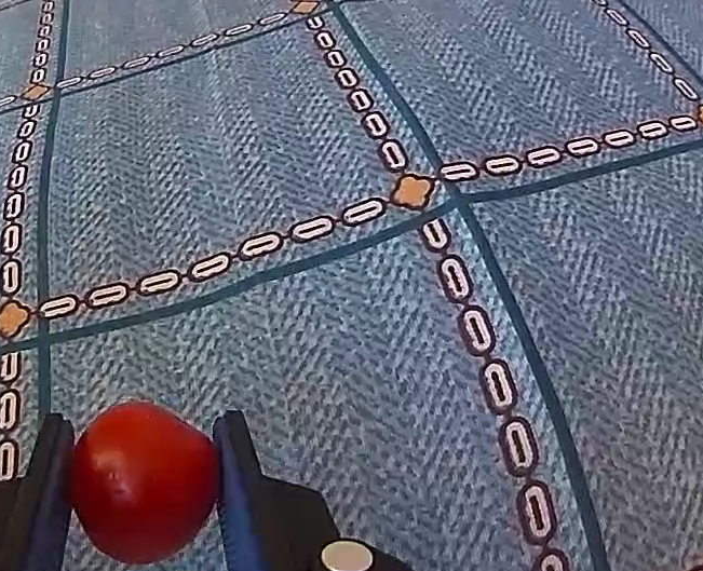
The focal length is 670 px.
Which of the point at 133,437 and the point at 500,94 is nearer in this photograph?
the point at 133,437

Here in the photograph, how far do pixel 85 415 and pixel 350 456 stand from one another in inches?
2.73

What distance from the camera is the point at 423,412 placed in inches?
6.17

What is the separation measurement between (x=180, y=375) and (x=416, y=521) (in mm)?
71

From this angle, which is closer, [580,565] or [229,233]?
[580,565]

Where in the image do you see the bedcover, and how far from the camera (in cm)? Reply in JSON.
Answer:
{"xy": [366, 253], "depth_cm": 18.4}

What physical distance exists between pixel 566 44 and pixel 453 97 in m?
0.062

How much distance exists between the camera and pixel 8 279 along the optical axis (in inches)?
7.40

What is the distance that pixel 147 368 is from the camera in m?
0.169

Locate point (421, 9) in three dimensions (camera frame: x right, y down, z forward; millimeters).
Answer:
(35, -113, 263)

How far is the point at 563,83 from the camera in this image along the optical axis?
0.739ft

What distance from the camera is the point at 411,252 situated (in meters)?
0.183

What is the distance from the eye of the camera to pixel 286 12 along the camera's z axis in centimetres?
27.6

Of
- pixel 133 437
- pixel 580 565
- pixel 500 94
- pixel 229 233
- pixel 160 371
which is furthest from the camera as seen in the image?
pixel 500 94

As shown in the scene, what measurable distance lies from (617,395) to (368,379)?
6.3 centimetres

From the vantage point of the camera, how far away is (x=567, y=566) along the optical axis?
0.129 m

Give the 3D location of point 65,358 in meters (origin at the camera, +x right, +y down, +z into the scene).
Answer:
(-0.078, 0.021, 0.171)

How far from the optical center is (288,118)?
0.224 metres
